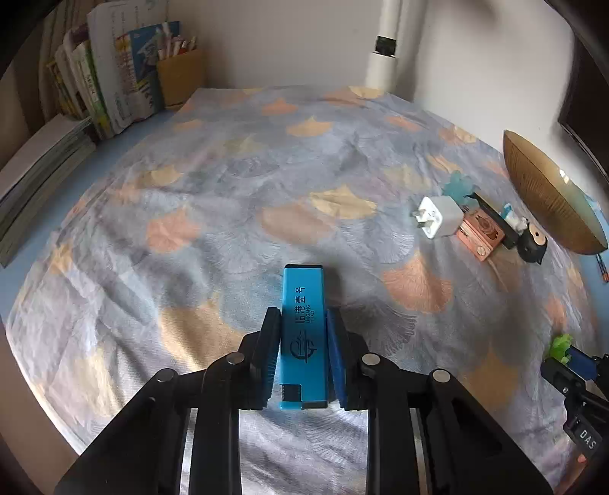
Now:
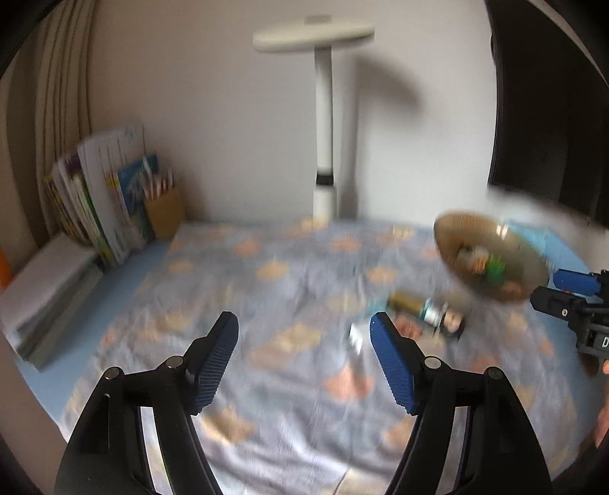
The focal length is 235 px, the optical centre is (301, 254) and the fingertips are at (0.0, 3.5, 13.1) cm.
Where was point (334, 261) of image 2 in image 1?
[391, 132]
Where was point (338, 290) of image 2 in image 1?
[396, 161]
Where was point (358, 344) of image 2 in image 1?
[434, 222]
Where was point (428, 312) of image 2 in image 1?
[508, 217]
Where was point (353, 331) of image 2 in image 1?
[426, 202]
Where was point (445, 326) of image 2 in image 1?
[529, 237]
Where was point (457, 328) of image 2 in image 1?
[542, 245]
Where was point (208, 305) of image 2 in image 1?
[214, 157]
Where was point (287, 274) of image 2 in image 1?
[329, 131]
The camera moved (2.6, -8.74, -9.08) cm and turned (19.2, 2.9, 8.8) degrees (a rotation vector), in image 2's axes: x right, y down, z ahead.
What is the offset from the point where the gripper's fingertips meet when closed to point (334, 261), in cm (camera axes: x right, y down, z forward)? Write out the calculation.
Same point in image 1: (391, 132)
Lens distortion: too large to triangulate
Depth ≈ 38.4 cm
Right of the camera = (x − centre x) × depth ÷ focal length = (334 − 301) × 38.4 ÷ 235 = 5.4 cm
Down from the camera = (y − centre y) × depth ÷ focal length = (261 − 254) × 38.4 ÷ 235 = 1.1 cm
Offset = (right, down, depth) − fingertips = (5.4, 1.1, 38.4) − (0.0, 3.5, 13.1) = (5.4, -2.4, 25.3) cm
Between the fingers? no
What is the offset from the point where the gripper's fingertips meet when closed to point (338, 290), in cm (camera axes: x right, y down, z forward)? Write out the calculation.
Same point in image 1: (396, 161)
Lens distortion: too large to triangulate
Depth ≈ 34.6 cm
Right of the camera = (x − centre x) × depth ÷ focal length = (338 − 301) × 34.6 ÷ 235 = 5.4 cm
Down from the camera = (y − centre y) × depth ÷ focal length = (290 − 254) × 34.6 ÷ 235 = 5.3 cm
Offset = (right, down, depth) − fingertips = (5.4, 5.3, 34.6) − (0.0, 3.5, 13.1) = (5.4, 1.8, 21.5) cm
Between the fingers? no
